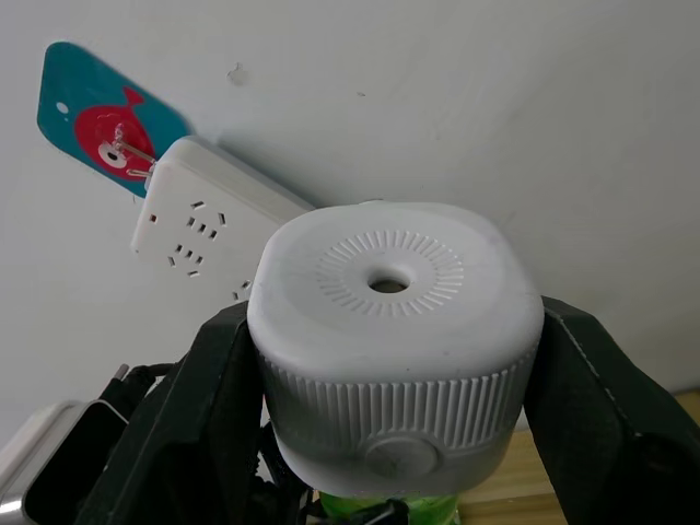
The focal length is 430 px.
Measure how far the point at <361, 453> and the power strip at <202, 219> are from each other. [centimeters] about 16.7 cm
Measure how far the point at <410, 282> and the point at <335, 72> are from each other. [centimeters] about 13.4 cm
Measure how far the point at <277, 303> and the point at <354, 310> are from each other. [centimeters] about 1.4 cm
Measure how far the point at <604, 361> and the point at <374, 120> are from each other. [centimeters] about 16.1 cm
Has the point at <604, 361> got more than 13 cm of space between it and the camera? no
